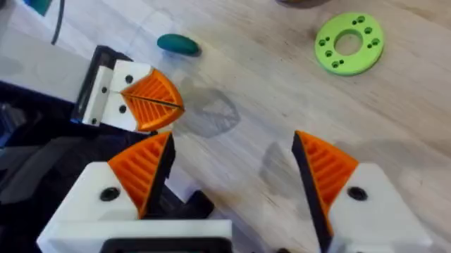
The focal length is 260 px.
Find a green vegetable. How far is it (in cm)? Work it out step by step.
Pixel: (178, 44)
Edge pixels: (177, 53), (181, 35)
Size in the image = √((181 − 177)² + (53 − 35)²) = 18 px
Real size ≈ 3.3 cm
Distance from the camera = focal length × real size ÷ size in the image = 260 × 3.3 ÷ 18 = 47.7 cm
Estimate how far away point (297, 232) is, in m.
0.401
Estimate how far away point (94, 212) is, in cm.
10.6
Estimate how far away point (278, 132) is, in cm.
41.9
